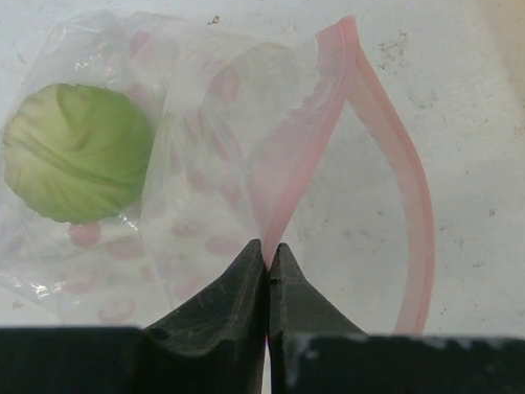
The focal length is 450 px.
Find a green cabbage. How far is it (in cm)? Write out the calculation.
Position in the image: (77, 140)
Edge pixels: (60, 220), (89, 85)
Span in pixels = √((89 − 60)² + (220 − 85)²) = 138 px
Physical span ≈ 9.2 cm
Depth = focal length × physical span ÷ span in pixels = 450 × 9.2 ÷ 138 = 30.0 cm
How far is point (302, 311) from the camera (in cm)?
8.6
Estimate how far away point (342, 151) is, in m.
0.379
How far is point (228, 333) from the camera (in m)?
0.075
